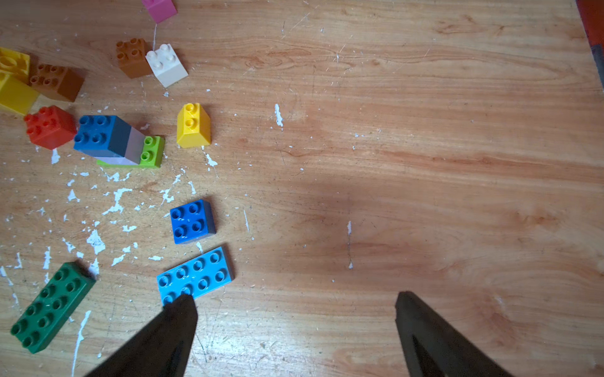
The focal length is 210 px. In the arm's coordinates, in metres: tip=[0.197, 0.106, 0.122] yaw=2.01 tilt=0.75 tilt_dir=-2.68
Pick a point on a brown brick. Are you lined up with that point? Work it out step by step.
Brown brick: pixel (57, 81)
Where the gripper would land, going straight down: (299, 275)
Offset right in the image ≈ -0.276 m
Offset up in the image ≈ 0.191 m
Image right, in the arm's axes = (cos(yaw), sin(yaw)) = (cos(2.01), sin(2.01)) = (-0.425, 0.905)
Image up, in the arm's axes = (-sin(yaw), cos(yaw)) = (-0.905, -0.425)
Move = offset right * image right + offset up * image up = -0.276 * (-0.425, 0.905) + 0.191 * (-0.905, -0.425) = (-0.056, -0.331) m
Goal = tip + move = (0.197, 0.106) + (-0.056, -0.331) = (0.141, -0.225) m
Length of the move = sqrt((-0.056)^2 + (-0.331)^2) = 0.336 m
Lined up (within 0.02 m)? 0.336 >= 0.02, so no
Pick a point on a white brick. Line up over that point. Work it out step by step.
White brick: pixel (167, 65)
Where the gripper would land, going straight down: (299, 275)
Offset right in the image ≈ -0.151 m
Offset up in the image ≈ 0.209 m
Image right, in the arm's axes = (cos(yaw), sin(yaw)) = (cos(2.01), sin(2.01)) = (-0.425, 0.905)
Image up, in the arm's axes = (-sin(yaw), cos(yaw)) = (-0.905, -0.425)
Move = offset right * image right + offset up * image up = -0.151 * (-0.425, 0.905) + 0.209 * (-0.905, -0.425) = (-0.125, -0.225) m
Goal = tip + move = (0.197, 0.106) + (-0.125, -0.225) = (0.072, -0.119) m
Length of the move = sqrt((-0.125)^2 + (-0.225)^2) = 0.257 m
Lined up already (within 0.02 m)? 0.257 >= 0.02, so no
